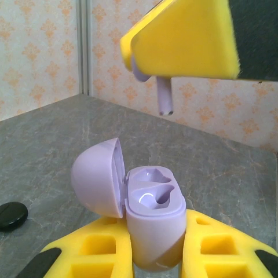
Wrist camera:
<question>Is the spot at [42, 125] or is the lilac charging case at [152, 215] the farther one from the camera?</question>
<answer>The spot at [42, 125]</answer>
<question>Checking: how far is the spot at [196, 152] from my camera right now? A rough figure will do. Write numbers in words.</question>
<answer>Fifty-nine centimetres</answer>
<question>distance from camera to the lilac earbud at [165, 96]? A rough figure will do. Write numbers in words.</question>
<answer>Ten centimetres</answer>
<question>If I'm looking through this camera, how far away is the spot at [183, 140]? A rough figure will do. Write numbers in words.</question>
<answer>Sixty-four centimetres</answer>
